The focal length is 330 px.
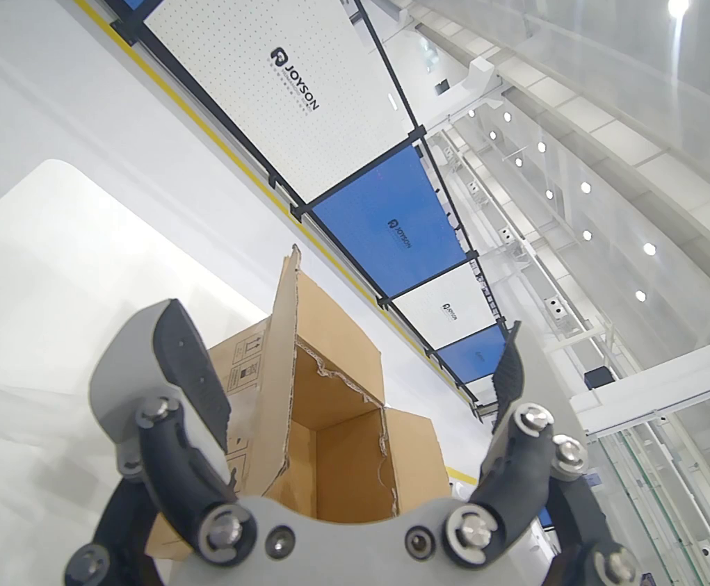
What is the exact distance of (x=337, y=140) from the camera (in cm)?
239.2

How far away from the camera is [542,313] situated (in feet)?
21.065

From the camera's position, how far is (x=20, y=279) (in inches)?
12.97

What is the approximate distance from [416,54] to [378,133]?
5.483m

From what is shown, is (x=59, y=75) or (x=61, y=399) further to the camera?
(x=59, y=75)

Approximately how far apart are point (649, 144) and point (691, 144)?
674mm

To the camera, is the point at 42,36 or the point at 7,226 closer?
the point at 7,226

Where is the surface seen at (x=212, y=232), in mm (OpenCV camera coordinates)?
(-728, -311, 1688)

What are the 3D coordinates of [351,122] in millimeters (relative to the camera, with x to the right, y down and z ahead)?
(-24, -1174, 2320)

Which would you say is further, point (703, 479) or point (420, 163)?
point (703, 479)

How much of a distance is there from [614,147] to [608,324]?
120.10 inches

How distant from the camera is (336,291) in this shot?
2730 millimetres

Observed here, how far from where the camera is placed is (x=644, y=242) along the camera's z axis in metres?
5.386

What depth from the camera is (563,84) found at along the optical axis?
587.5 centimetres

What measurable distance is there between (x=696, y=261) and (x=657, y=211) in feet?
3.111

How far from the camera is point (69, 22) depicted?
1415mm

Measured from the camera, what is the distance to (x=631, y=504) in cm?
552.2
